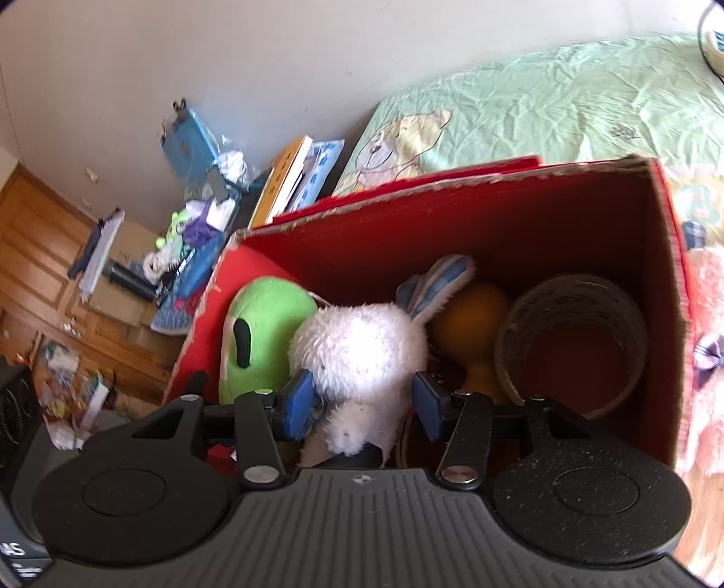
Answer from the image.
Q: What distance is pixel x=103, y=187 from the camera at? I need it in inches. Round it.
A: 51 in
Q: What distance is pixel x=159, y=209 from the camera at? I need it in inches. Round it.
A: 51 in
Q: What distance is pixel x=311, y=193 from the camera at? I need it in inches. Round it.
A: 22 in
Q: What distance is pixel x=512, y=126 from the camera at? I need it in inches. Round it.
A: 13 in
